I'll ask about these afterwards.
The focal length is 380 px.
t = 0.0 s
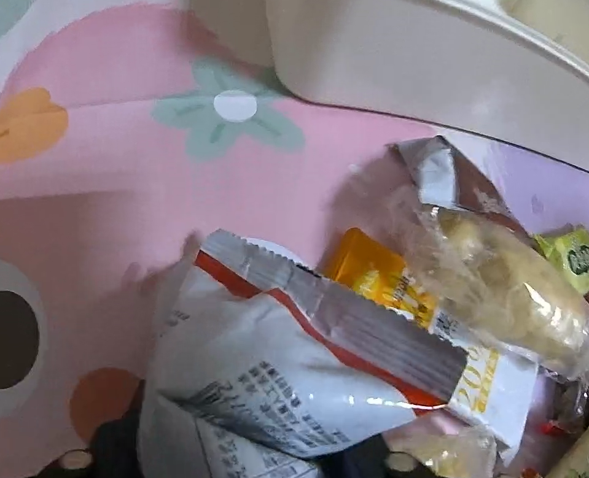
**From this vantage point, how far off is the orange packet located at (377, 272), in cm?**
13.8

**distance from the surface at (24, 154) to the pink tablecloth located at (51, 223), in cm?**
4.4

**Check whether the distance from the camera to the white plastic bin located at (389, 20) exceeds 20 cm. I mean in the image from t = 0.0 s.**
no

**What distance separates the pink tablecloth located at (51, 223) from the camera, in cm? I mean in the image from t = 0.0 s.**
13.5

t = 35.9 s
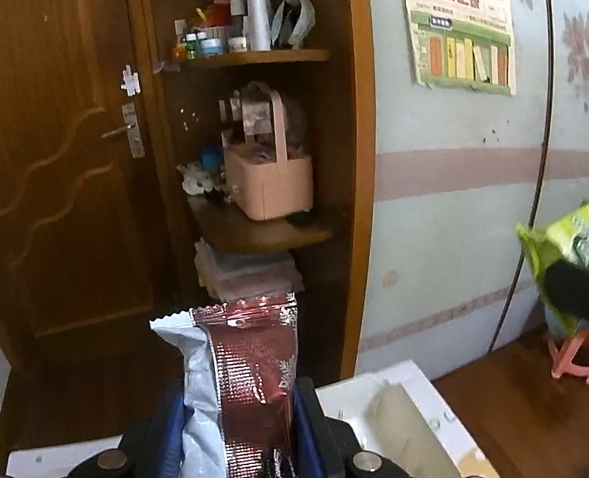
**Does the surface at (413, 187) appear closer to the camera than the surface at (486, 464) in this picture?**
no

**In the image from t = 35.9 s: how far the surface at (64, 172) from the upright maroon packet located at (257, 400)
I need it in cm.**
128.5

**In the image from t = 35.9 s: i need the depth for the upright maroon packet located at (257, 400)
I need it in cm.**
9.7

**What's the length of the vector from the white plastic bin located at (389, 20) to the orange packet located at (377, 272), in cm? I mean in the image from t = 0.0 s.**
9.8

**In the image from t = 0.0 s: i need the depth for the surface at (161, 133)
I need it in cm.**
16.1

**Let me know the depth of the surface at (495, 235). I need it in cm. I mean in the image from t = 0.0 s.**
12.4

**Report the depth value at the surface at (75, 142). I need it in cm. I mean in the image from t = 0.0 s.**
15.0

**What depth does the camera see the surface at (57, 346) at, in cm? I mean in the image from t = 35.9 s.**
131.5

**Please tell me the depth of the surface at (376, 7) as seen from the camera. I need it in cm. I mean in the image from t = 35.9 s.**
65.9

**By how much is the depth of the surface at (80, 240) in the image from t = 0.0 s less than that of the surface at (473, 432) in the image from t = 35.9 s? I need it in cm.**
99.0

